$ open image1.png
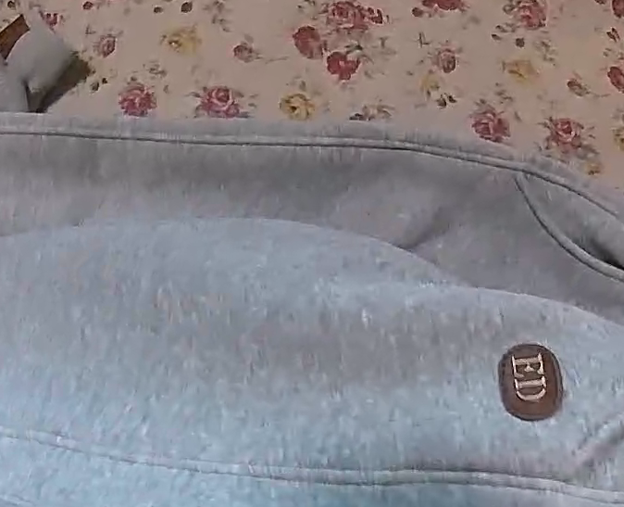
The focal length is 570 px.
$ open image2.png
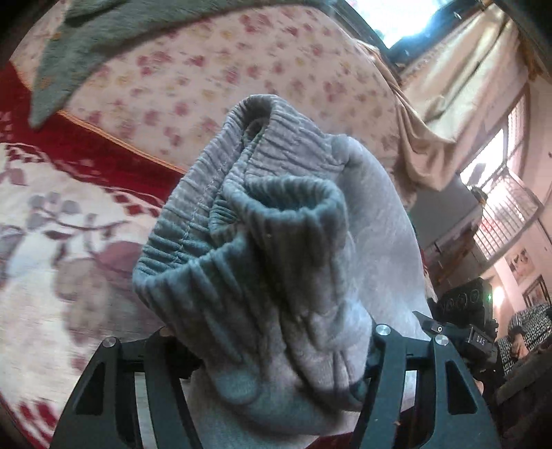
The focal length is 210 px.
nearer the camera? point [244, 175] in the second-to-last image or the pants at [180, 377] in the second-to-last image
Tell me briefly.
Going with the pants at [180, 377] in the second-to-last image.

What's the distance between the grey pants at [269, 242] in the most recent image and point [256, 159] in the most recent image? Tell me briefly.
Close to 3.9cm.

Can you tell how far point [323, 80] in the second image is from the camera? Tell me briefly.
39.6cm.

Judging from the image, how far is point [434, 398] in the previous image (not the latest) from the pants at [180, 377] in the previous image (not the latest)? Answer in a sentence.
My estimate is 11.6cm.

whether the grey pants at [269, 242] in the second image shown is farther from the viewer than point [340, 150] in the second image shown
no

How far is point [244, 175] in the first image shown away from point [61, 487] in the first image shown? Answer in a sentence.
The distance is about 23.8cm.

